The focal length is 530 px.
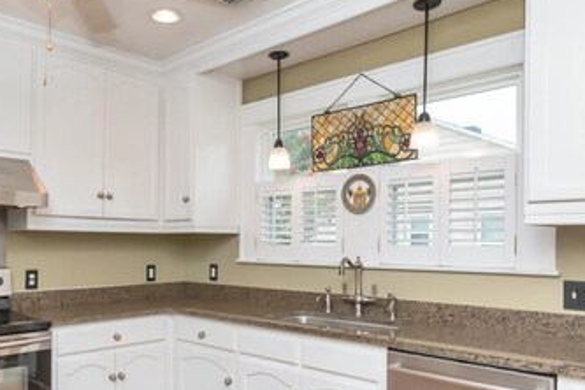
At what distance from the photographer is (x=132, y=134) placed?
133 inches

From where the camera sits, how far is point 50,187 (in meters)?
2.88

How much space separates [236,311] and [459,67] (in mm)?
1676

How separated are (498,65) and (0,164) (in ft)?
8.21

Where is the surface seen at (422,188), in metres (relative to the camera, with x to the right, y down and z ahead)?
(0.64, -0.02, 2.89)

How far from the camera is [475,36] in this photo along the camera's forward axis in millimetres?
2768

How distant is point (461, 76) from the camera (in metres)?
2.80

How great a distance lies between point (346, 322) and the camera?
114 inches

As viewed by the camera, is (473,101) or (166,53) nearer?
(473,101)

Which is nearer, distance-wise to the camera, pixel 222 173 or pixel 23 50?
pixel 23 50

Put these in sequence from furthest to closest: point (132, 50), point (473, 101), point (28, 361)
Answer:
point (132, 50), point (473, 101), point (28, 361)

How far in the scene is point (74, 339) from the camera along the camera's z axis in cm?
260

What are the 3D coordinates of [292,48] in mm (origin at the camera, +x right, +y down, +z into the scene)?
(-26, -821, 3149)

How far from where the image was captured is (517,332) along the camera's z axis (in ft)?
8.10

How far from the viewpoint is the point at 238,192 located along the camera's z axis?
365 cm

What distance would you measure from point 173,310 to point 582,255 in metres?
2.06

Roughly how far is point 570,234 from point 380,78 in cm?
123

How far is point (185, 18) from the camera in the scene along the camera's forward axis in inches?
114

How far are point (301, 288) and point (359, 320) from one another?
507mm

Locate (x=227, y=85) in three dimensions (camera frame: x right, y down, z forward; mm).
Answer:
(-466, -739, 3671)

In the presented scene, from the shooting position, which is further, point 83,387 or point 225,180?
point 225,180

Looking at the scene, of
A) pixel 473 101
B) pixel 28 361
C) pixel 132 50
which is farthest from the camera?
pixel 132 50

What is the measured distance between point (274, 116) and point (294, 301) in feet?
3.93
